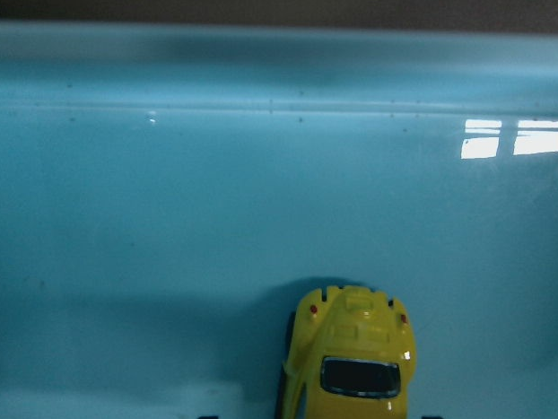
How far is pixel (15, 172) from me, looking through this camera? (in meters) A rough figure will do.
Roughly 0.15 meters.

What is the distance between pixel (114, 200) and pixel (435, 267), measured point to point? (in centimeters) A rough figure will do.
Roughly 13 centimeters.

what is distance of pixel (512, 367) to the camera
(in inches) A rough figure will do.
Roughly 7 inches.

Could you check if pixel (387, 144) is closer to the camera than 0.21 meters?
Yes.

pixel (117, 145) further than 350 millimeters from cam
No.

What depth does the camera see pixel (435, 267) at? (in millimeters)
Roughly 164 millimeters.

